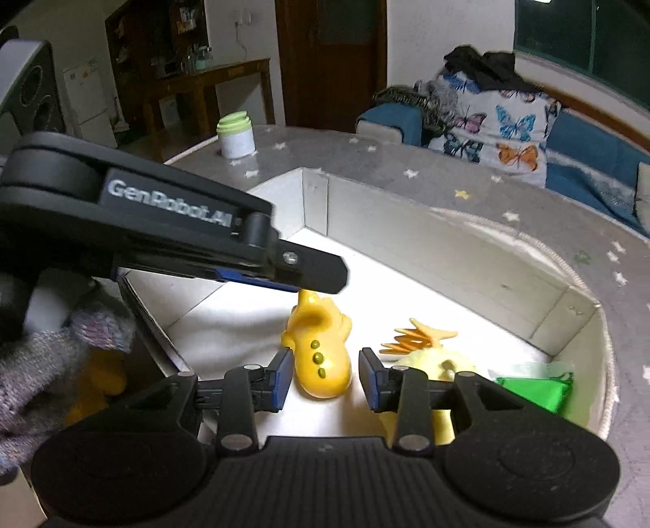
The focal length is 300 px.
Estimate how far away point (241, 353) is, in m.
0.21
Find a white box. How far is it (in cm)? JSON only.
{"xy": [447, 247], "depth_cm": 21.4}
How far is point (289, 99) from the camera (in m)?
2.10
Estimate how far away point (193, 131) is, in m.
2.91
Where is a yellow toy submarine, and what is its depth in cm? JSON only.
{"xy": [321, 349], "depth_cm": 14.7}
